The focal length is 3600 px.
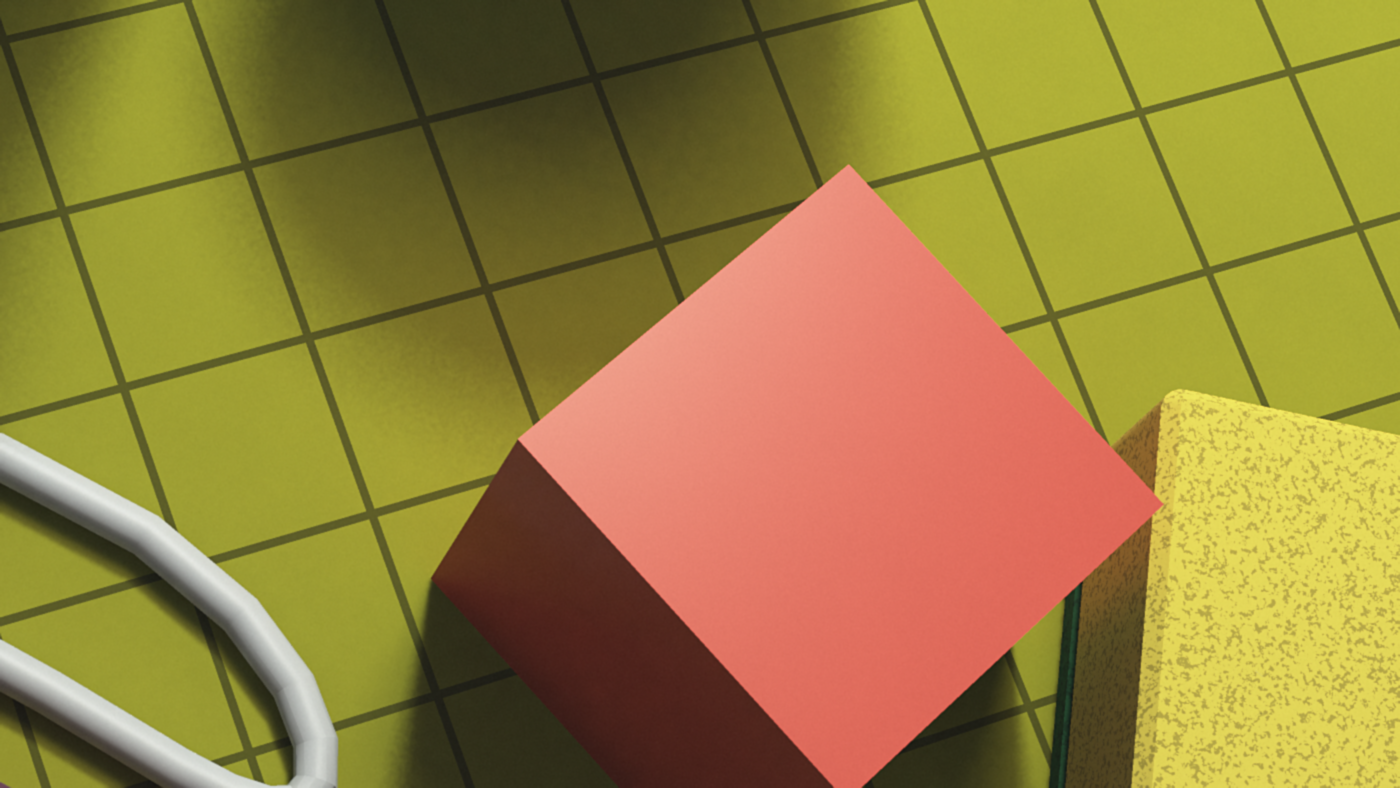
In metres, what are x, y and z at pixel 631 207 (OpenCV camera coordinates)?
(-0.009, -0.026, 0.500)

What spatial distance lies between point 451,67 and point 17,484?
87mm

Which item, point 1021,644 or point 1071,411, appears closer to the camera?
point 1071,411

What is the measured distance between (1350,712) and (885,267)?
0.09 m

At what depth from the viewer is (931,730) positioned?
19.08 inches

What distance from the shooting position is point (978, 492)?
0.43 m

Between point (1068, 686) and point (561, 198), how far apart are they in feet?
0.32

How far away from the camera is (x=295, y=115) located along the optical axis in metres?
0.49

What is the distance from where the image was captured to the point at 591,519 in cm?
42.1

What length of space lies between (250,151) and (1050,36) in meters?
0.12

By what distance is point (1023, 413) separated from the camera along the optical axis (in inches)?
17.32

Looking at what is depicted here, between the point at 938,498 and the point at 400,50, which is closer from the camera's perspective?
the point at 938,498

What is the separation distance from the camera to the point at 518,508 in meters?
0.44

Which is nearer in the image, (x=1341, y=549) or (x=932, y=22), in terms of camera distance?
(x=1341, y=549)

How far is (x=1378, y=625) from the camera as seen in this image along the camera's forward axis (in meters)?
0.47

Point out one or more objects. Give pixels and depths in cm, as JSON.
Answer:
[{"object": "cube", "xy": [789, 516], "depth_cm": 42.8}]

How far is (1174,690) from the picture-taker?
0.46 metres

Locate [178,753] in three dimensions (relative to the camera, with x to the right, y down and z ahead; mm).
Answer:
(-65, 45, 452)
